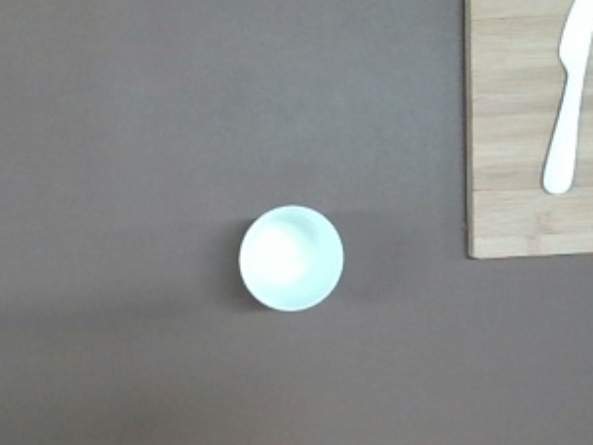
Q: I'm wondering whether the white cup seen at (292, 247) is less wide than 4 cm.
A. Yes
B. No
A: B
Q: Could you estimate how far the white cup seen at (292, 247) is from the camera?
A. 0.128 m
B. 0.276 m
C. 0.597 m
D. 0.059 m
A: C
